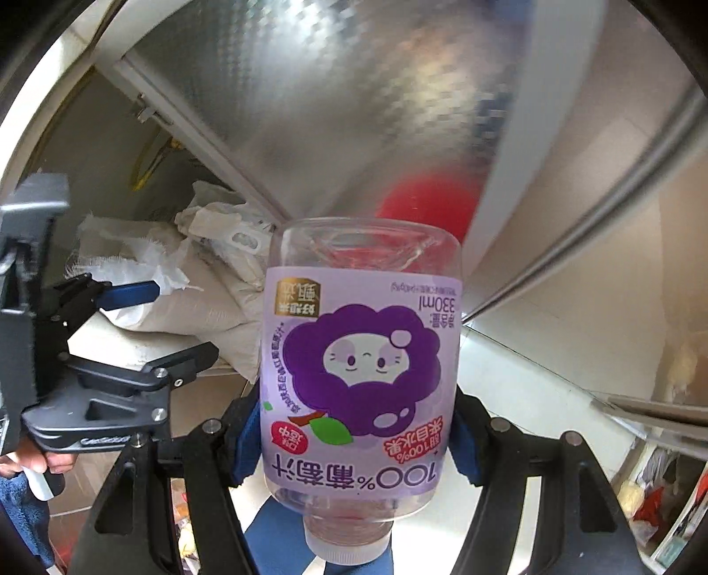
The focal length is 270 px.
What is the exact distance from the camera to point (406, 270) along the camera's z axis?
0.245 ft

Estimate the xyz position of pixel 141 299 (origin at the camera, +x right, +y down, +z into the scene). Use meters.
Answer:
(-0.161, -0.001, 0.155)

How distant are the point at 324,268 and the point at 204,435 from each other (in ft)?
0.21

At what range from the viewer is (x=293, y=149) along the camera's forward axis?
0.608ft

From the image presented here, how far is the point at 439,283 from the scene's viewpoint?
7.6 cm

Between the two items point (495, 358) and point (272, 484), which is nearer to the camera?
point (272, 484)

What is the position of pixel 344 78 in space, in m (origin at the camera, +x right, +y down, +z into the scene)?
(-0.005, -0.096, 0.089)

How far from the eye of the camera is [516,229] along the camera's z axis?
134 mm

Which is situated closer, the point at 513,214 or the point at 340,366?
the point at 340,366

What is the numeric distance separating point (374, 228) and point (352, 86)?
7.6 centimetres

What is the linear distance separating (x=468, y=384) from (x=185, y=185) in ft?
2.38

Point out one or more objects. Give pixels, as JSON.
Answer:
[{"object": "clear plastic bottle", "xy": [361, 376]}]

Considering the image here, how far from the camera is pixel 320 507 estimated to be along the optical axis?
6.8 centimetres

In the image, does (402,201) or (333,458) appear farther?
(402,201)

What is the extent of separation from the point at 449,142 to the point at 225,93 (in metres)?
0.15

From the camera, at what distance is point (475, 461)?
0.208ft

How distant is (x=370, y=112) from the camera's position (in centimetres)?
10.6

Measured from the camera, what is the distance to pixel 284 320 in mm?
74
